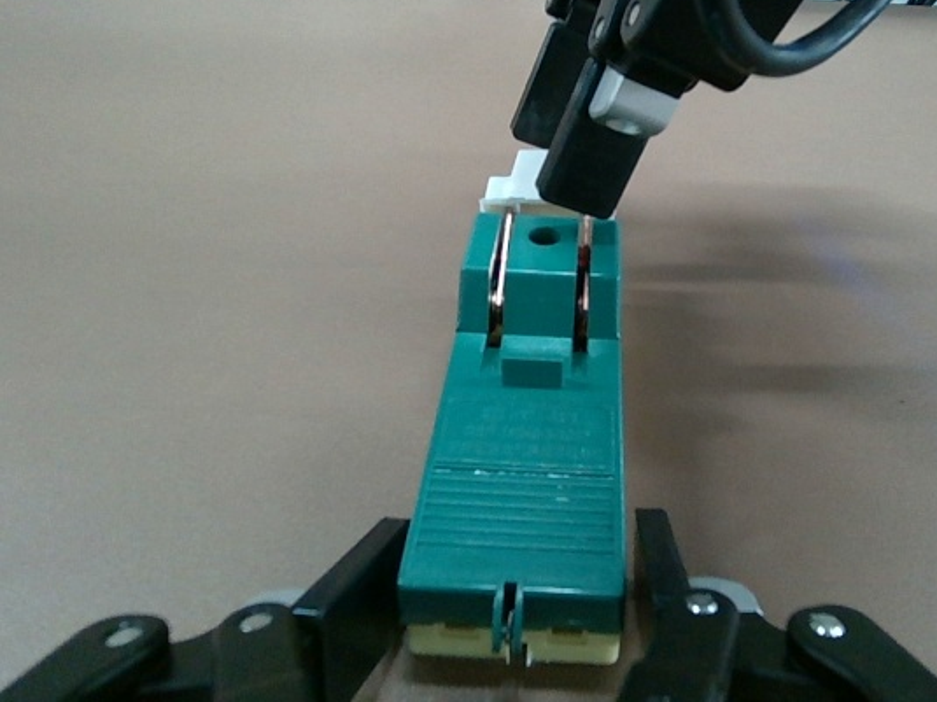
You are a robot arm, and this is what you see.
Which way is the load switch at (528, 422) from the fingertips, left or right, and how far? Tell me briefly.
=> It's 0.2 centimeters to the right.
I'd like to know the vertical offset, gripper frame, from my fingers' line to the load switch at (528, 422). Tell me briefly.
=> Estimate: 3.4 centimeters up.
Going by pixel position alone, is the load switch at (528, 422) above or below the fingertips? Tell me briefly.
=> In the image, the load switch at (528, 422) is above the fingertips.
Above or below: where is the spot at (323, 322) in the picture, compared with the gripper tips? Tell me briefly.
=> The spot at (323, 322) appears above the gripper tips in the picture.
